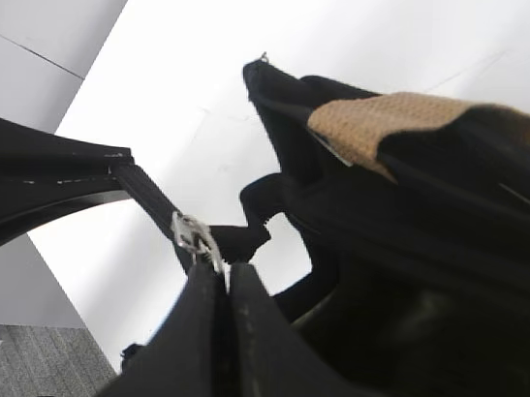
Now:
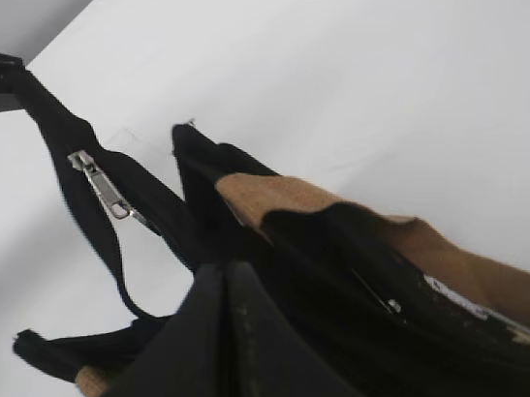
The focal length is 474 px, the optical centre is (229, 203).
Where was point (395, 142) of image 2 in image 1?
[491, 38]
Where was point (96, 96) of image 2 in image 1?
[149, 82]
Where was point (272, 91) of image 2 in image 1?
[330, 22]
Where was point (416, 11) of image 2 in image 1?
out of view
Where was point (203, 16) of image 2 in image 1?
out of view
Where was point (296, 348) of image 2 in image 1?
on the gripper
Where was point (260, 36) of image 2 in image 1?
out of view
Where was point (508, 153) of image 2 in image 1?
out of view
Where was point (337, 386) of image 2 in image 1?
on the gripper
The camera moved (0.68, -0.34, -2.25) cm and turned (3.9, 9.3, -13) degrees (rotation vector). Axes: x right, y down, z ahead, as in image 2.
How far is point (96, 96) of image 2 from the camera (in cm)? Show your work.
In image 1: (149, 82)
Lens distortion: small
Without the rotation = (149, 82) rotated by (-3.9, -9.3, 13) degrees = (96, 88)
Shift in y = 88 - 96 = -8 px, too small to triangulate
Depth by eye ≈ 51.9 cm
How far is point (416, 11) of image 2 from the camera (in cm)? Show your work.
In image 1: out of view, so can't triangulate
Depth by eye ≈ 36.7 cm
